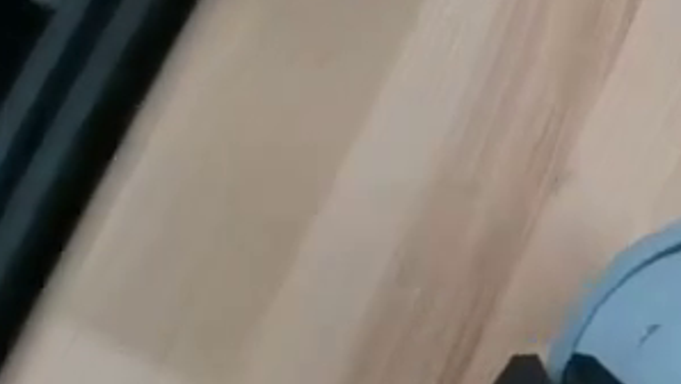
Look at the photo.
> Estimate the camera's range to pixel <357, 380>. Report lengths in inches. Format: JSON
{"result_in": 6.5}
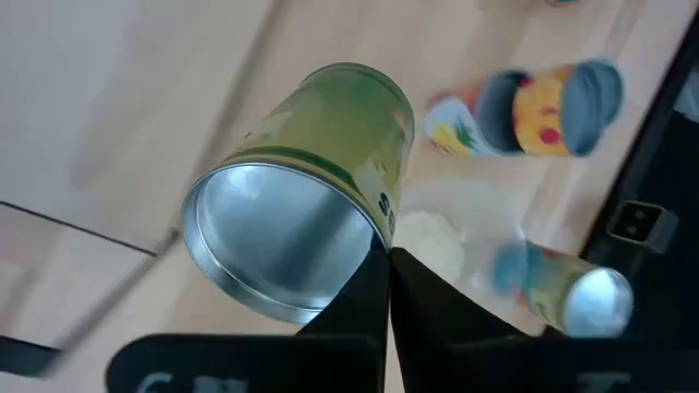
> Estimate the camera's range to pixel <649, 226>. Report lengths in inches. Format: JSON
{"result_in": 14.0}
